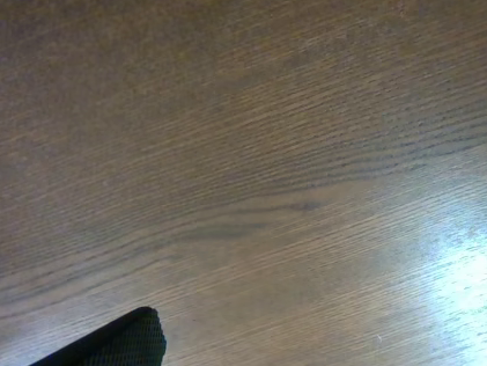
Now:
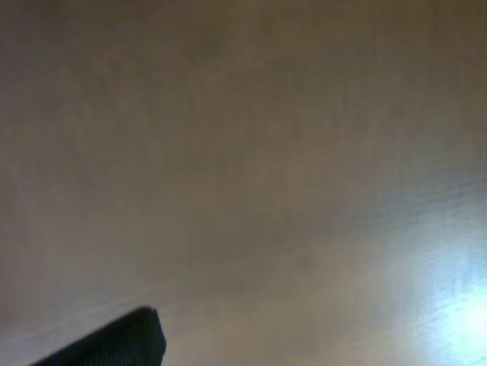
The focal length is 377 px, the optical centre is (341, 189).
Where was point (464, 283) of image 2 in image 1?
[470, 231]
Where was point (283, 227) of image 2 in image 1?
[283, 168]
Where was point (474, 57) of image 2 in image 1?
out of view
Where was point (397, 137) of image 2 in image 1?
[406, 72]
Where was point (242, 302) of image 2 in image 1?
[239, 246]
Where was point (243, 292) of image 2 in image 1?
[240, 235]
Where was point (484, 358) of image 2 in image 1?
[486, 307]
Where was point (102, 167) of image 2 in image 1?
[87, 98]
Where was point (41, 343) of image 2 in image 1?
[32, 283]
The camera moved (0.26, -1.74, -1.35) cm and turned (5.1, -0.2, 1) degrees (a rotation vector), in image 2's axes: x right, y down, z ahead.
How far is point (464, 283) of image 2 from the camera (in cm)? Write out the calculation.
Match in image 1: (470, 231)
Lens distortion: small
Corrected for the turn = (470, 231) rotated by (-5.1, 0.2, -1) degrees = (474, 263)
Shift in y = 263 - 283 = -20 px
Pixels from centre = 263 - 189 = 74 px
Depth = (focal length · move down - pixels from centre · move ahead) / shift = (377 · (-1.74) - 74 · (-1.35)) / (-20) = (-655.98 - (-99.9)) / (-20) = -556.08 / (-20) = 27.8 cm
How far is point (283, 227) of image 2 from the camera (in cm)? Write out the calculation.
Match in image 1: (283, 168)
Lens distortion: small
Corrected for the turn = (283, 168) rotated by (-5.1, 0.2, -1) degrees = (284, 203)
Shift in y = 203 - 227 = -24 px
Pixels from centre = 203 - 189 = 14 px
Depth = (focal length · move down - pixels from centre · move ahead) / shift = (377 · (-1.74) - 14 · (-1.35)) / (-24) = (-655.98 - (-18.9)) / (-24) = -637.08 / (-24) = 26.5 cm
